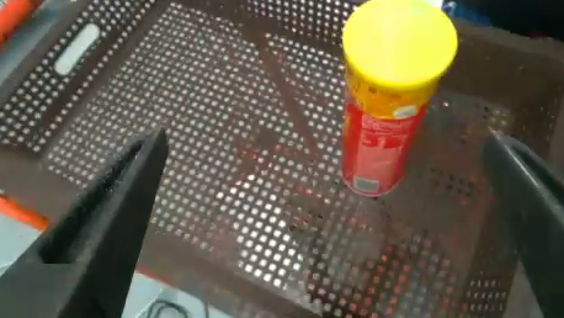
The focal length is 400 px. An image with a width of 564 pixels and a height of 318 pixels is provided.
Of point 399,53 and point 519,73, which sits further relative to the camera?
point 519,73

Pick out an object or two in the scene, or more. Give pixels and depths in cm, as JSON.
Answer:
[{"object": "can", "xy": [394, 99], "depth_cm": 29.7}]

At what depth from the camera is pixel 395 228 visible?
0.46m

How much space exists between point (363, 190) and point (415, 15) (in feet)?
0.73

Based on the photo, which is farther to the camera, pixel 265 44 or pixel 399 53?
pixel 265 44

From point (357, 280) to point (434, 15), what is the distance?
0.28 metres

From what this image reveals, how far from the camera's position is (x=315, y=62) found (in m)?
0.55

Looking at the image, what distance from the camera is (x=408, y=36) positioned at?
292mm

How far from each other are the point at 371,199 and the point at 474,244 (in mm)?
123

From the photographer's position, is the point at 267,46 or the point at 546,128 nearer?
the point at 546,128

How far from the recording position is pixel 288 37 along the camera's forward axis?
55.9cm

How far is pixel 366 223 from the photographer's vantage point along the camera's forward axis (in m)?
0.47

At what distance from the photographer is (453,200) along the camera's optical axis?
0.46m

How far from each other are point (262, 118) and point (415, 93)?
273 millimetres

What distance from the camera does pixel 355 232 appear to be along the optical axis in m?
0.47

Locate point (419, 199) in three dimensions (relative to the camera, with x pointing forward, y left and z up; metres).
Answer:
(0.467, -0.161, -0.047)

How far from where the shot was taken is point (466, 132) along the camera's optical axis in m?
0.48

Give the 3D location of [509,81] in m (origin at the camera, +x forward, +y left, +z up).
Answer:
(0.450, -0.258, 0.088)
